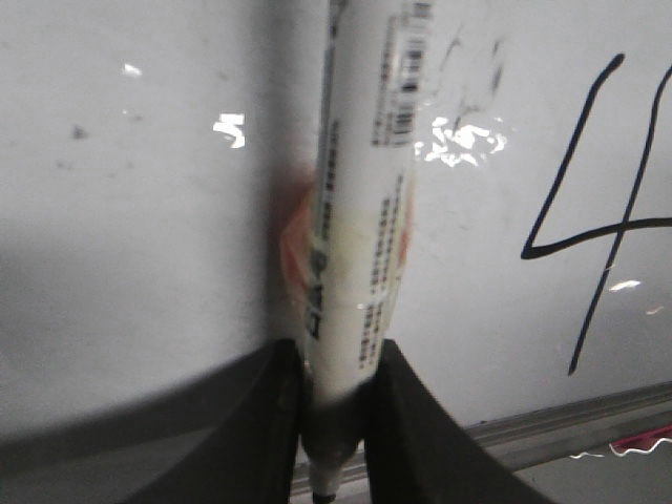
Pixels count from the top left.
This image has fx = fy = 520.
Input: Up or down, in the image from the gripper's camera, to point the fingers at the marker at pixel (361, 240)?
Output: up
